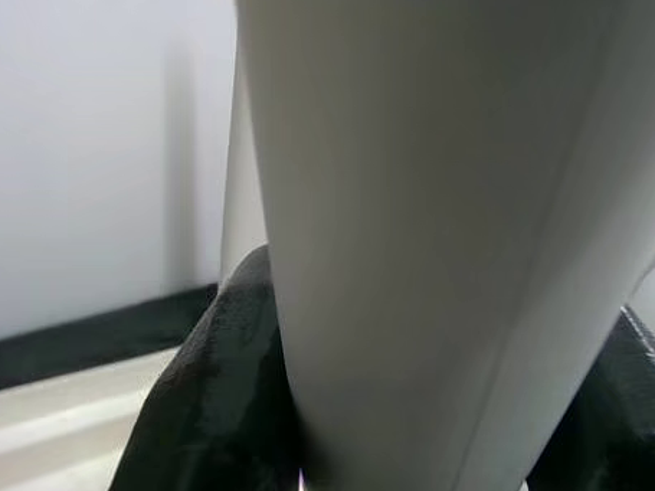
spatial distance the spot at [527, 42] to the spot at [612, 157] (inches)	0.6
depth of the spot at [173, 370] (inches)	2.5
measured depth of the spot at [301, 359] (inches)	2.4
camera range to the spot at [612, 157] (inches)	2.0
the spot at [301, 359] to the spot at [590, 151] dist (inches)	1.4
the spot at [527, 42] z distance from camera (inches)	1.8
